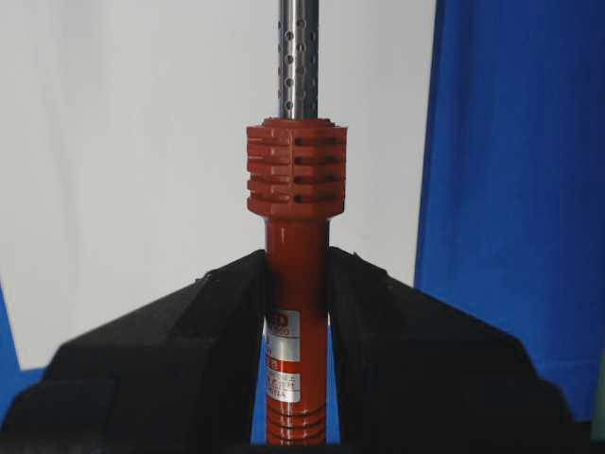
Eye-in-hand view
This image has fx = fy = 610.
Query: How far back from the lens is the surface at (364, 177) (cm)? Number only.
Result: 34
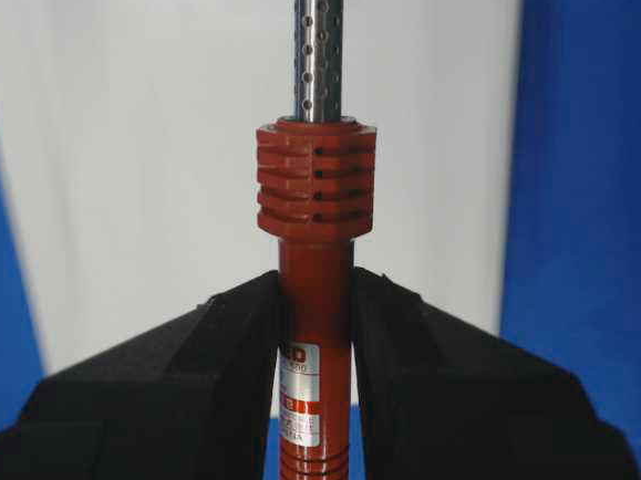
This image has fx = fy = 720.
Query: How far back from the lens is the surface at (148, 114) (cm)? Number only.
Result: 30
